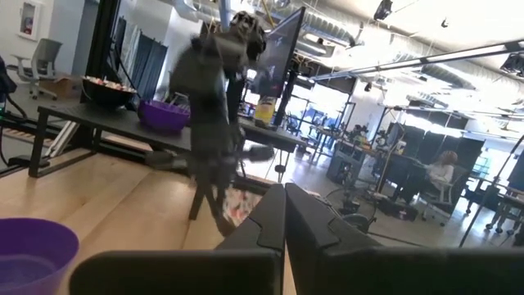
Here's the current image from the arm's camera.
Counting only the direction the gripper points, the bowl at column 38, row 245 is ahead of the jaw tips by 15.9 centimeters.
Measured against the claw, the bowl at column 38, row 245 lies left.
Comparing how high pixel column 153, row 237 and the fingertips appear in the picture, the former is lower.
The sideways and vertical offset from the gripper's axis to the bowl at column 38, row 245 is 27.3 centimeters left and 16.2 centimeters down.
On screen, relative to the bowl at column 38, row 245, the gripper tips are higher.
